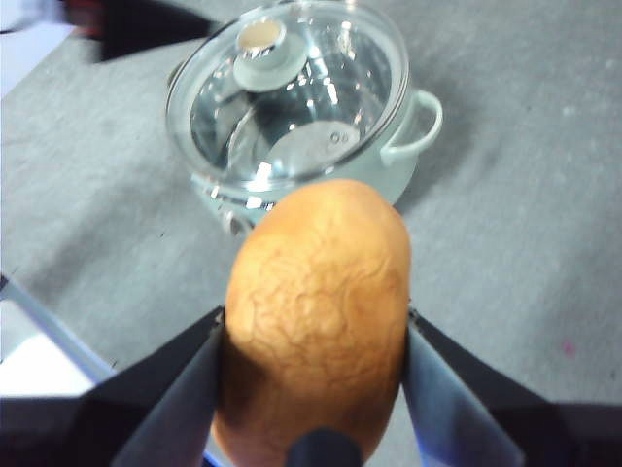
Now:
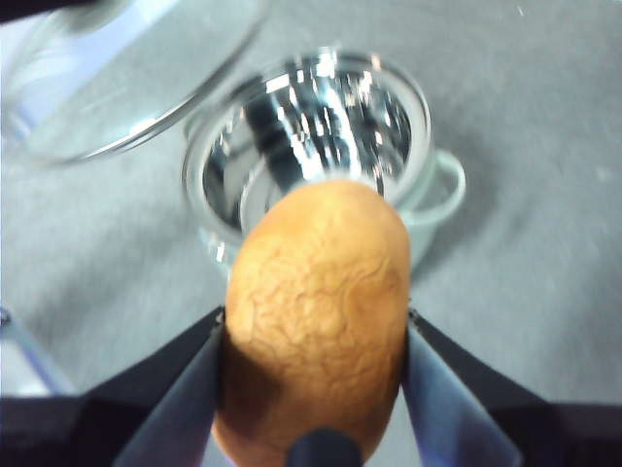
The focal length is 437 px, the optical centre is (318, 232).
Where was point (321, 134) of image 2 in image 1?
[302, 84]
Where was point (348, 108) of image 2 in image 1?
[328, 57]
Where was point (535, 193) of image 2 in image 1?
[506, 131]
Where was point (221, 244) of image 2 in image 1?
[215, 185]
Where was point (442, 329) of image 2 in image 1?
[425, 257]
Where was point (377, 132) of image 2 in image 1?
[357, 80]
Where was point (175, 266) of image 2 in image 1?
[166, 219]
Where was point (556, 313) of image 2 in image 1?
[527, 236]
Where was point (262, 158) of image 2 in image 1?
[248, 107]
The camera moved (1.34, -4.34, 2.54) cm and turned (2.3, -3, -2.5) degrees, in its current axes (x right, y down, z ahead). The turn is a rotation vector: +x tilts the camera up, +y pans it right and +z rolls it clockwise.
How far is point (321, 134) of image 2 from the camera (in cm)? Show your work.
Same point in image 1: (302, 84)
Lens distortion: small
Without the rotation = (302, 84) rotated by (-2.3, 3, 2.5) degrees = (331, 103)
Shift in y = 103 - 134 = -31 px
Pixels from centre = 103 - 232 = -129 px
Depth = (focal length * move down - pixels from centre * move ahead) / shift = (437 * (-4.34) - (-129) * 2.54) / (-31) = (-1896.58 - (-327.66)) / (-31) = -1568.92 / (-31) = 50.6 cm
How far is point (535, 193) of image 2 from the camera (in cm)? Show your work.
Same point in image 1: (506, 131)
Lens distortion: small
Without the rotation = (506, 131) rotated by (-2.3, 3, 2.5) degrees = (536, 156)
Shift in y = 156 - 193 = -37 px
Pixels from centre = 156 - 232 = -76 px
Depth = (focal length * move down - pixels from centre * move ahead) / shift = (437 * (-4.34) - (-76) * 2.54) / (-37) = (-1896.58 - (-193.04)) / (-37) = -1703.54 / (-37) = 46.0 cm
